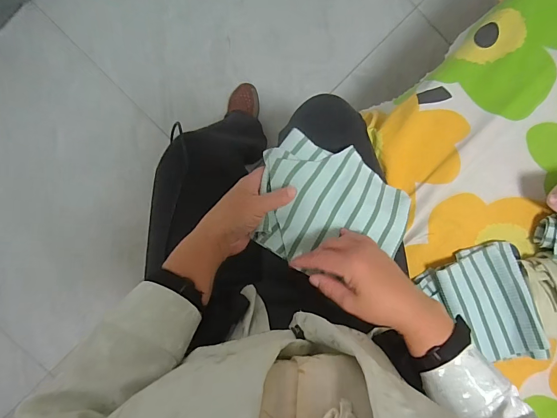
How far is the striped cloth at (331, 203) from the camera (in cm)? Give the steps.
Endpoints: (261, 192), (405, 192)
Actual span ≈ 19.1 cm
Span in pixels = 405 - 261 = 144 px
Focal length ≈ 350 px
Distance from the camera = focal length × actual span / span in pixels = 350 × 19.1 / 144 = 46.4 cm
